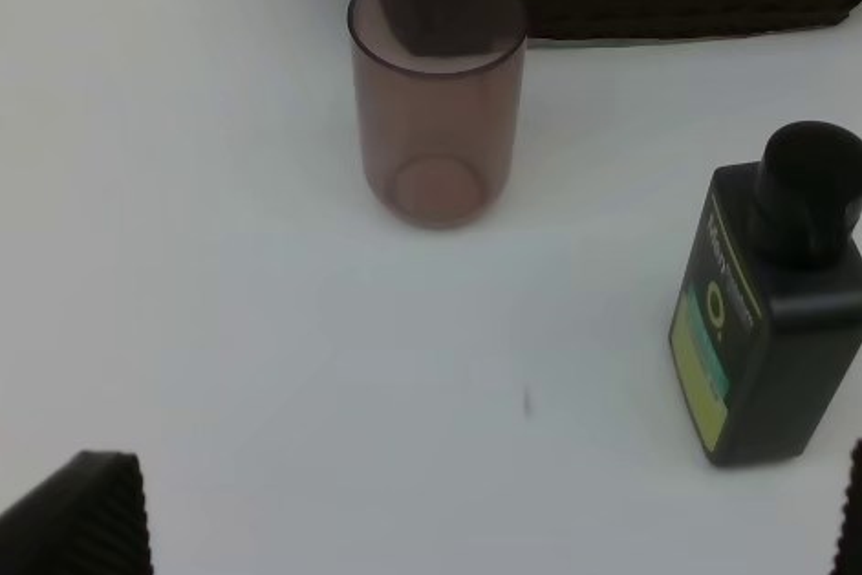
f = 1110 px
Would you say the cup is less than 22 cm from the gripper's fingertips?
No

